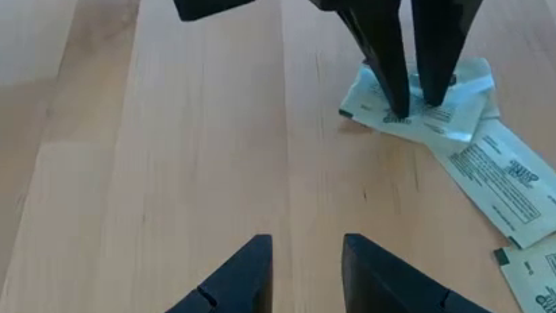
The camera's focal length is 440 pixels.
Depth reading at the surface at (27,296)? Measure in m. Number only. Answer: 0.194
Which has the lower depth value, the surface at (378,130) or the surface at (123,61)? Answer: surface at (378,130)
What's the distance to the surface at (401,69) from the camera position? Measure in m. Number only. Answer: 0.196
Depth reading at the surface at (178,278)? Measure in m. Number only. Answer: 0.190
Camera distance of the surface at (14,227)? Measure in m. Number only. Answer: 0.214
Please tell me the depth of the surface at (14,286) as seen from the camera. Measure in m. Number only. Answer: 0.197
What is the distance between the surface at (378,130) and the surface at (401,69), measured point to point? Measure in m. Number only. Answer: 0.032
